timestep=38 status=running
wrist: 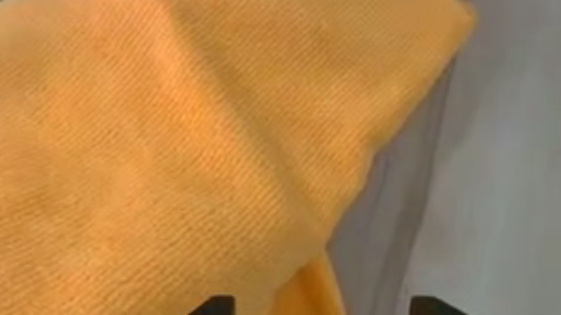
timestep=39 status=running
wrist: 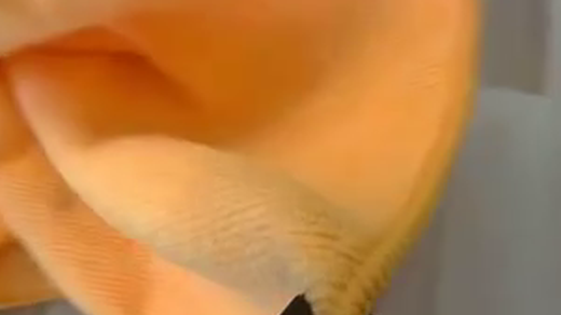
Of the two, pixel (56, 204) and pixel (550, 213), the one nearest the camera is pixel (56, 204).
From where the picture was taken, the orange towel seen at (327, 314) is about 4 inches away.
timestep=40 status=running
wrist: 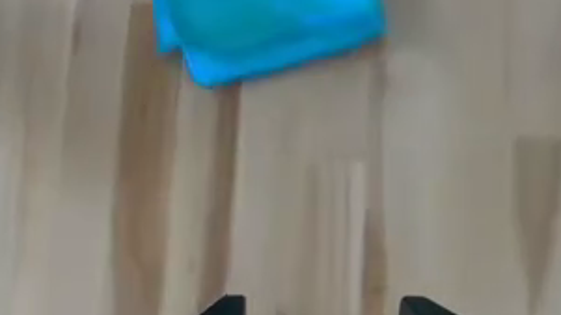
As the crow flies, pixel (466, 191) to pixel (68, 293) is 11 inches.
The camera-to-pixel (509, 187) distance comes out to 15 inches.
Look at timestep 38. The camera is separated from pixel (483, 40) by 10 inches.
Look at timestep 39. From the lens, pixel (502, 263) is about 9 inches away.
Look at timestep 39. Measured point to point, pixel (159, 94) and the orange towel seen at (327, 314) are 5 inches apart.
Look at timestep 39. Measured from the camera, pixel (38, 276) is 8 inches away.
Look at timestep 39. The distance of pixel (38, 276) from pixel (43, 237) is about 1 inch.
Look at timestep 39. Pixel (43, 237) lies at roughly 8 inches from the camera.
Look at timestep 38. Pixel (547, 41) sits 10 inches from the camera.
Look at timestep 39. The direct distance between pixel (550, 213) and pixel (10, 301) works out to 8 inches.
